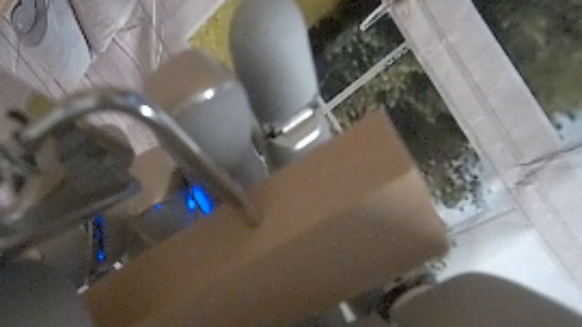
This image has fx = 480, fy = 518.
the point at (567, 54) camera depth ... 35 centimeters.
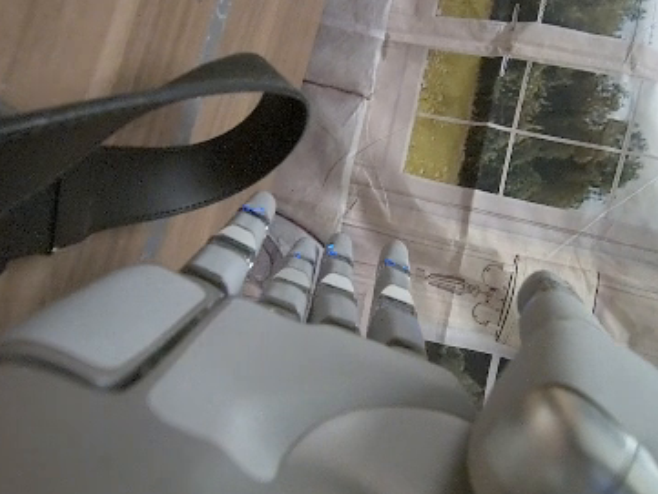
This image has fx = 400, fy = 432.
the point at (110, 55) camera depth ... 17 centimeters.
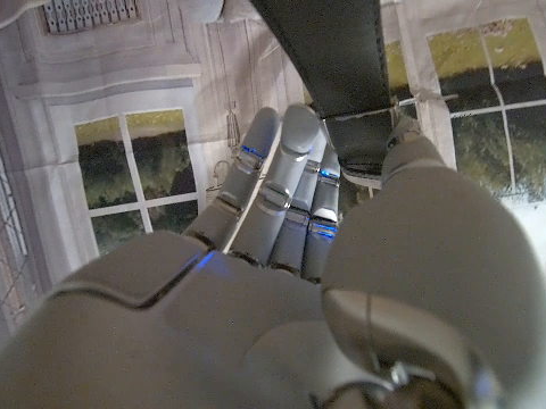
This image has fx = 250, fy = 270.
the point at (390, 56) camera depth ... 37 centimeters.
